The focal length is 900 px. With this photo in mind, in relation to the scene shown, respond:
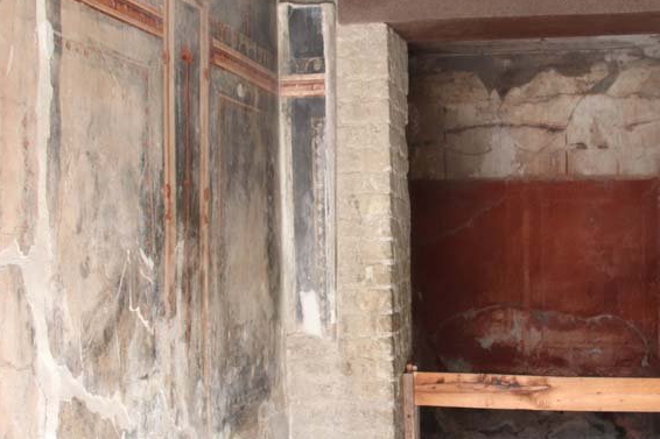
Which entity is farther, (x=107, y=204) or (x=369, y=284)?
(x=369, y=284)

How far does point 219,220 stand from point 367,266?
33.3 inches

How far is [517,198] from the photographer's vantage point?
5.89m

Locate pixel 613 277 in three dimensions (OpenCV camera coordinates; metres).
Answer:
(1.86, 0.38, 5.74)

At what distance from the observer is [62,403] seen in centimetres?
238

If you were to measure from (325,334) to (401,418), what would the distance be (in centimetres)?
52

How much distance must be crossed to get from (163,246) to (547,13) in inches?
75.1

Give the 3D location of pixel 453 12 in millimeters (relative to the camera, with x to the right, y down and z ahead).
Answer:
(527, -886, 3849)

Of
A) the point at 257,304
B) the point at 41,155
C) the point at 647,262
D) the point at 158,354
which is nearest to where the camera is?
the point at 41,155

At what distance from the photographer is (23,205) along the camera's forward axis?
2252 mm

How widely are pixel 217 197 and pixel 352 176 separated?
0.82 m

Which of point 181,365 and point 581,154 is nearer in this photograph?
point 181,365

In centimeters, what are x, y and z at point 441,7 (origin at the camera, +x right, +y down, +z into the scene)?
(48, -91, 386)

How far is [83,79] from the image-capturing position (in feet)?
8.31

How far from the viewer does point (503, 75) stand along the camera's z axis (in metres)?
5.89

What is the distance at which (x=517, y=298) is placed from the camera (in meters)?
5.91

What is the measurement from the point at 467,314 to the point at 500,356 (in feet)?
1.18

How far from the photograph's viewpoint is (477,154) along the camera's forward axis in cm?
595

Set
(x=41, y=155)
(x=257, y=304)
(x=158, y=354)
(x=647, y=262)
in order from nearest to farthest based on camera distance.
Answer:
1. (x=41, y=155)
2. (x=158, y=354)
3. (x=257, y=304)
4. (x=647, y=262)

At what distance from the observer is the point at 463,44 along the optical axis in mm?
5617

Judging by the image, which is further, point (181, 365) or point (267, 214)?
point (267, 214)

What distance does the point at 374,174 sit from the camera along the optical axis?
3.95 meters

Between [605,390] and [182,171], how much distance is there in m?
2.07
